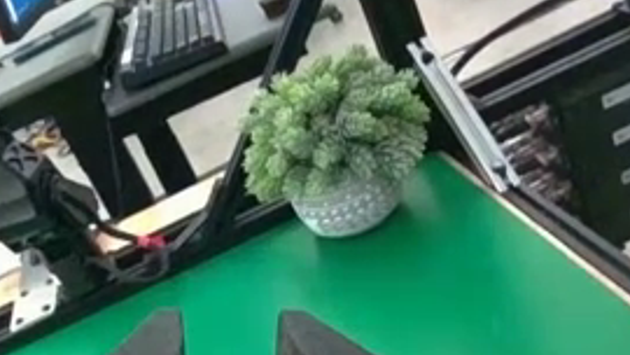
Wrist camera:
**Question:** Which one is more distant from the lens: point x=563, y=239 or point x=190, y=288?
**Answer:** Point x=190, y=288 lies farther out.

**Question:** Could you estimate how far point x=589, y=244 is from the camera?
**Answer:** 0.557 m.

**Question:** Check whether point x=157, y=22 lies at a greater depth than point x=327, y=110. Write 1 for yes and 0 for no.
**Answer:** 1

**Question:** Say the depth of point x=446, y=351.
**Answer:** Estimated at 0.507 m.

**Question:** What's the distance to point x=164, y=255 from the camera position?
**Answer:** I'd say 0.709 m.

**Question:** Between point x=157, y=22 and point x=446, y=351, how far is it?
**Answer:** Around 0.955 m, point to point.

